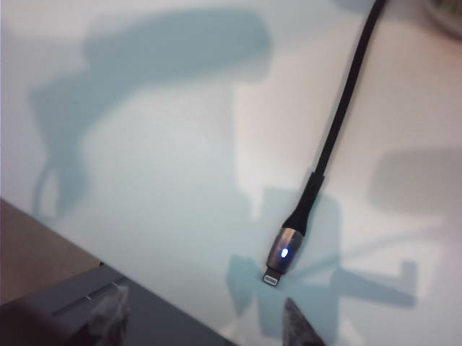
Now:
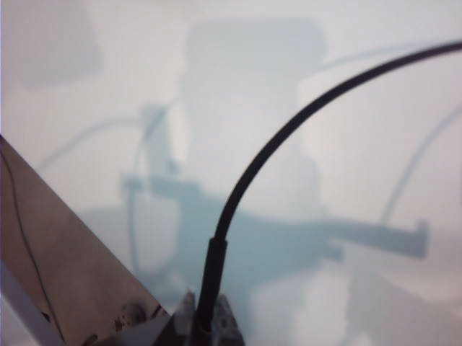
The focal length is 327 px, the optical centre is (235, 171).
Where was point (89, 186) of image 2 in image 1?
out of view
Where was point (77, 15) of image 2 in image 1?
out of view
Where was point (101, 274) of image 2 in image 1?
[31, 272]
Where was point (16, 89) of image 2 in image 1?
out of view
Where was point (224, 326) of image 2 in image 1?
on the gripper
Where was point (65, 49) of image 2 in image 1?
out of view
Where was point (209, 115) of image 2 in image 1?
out of view
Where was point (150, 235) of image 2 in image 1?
out of view
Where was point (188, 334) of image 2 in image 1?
on the gripper
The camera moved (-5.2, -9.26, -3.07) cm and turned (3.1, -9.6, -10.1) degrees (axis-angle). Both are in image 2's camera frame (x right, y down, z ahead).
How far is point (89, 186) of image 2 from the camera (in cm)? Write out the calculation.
Match in image 1: out of view, so can't triangulate
Depth by eye: about 25.5 cm
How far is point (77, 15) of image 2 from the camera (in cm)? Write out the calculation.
Match in image 1: out of view, so can't triangulate
Depth by eye: about 26.1 cm
